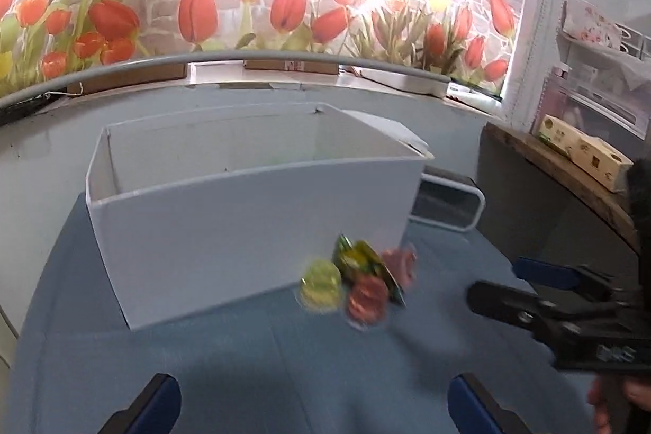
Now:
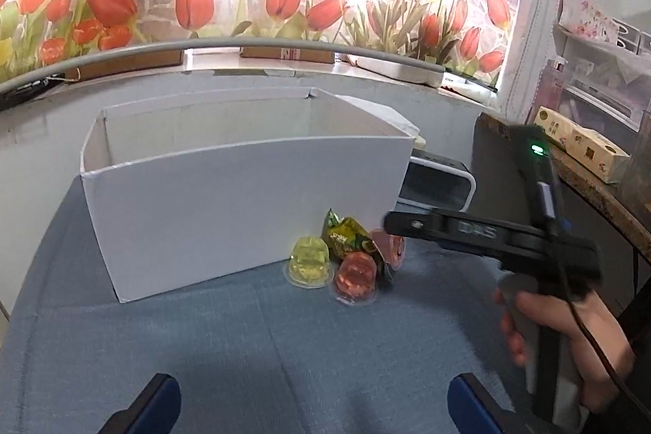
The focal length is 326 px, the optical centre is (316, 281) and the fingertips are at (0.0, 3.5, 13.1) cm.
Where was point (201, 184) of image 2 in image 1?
[211, 213]
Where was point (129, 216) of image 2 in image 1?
[138, 246]
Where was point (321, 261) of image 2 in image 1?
[332, 285]
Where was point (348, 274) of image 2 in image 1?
[360, 298]
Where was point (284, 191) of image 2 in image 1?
[295, 217]
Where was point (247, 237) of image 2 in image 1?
[258, 263]
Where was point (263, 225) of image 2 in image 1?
[274, 251]
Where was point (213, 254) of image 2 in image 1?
[224, 280]
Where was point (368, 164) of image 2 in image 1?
[379, 186]
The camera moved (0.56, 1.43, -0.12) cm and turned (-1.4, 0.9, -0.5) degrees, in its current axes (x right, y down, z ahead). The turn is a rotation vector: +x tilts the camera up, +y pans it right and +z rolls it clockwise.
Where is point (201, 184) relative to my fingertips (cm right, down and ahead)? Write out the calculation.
Match in image 1: (211, 213)
Lens distortion: too large to triangulate
Depth by eye ≈ 20.8 cm
Right of the camera ≈ -7.9 cm
Down from the camera ≈ -6.7 cm
From the fingertips = (right, down, depth) - fingertips = (-7.9, -6.7, 20.8) - (0.0, 3.5, 13.1) = (-7.9, -10.2, 7.7) cm
Would closing now pinch that exact spot? no
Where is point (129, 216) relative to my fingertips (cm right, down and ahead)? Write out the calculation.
Match in image 1: (138, 246)
Lens distortion: too large to triangulate
Depth by eye ≈ 19.3 cm
Right of the camera ≈ -12.8 cm
Down from the camera ≈ -4.4 cm
From the fingertips = (right, down, depth) - fingertips = (-12.8, -4.4, 19.3) - (0.0, 3.5, 13.1) = (-12.8, -7.9, 6.2) cm
Would closing now pinch that exact spot? no
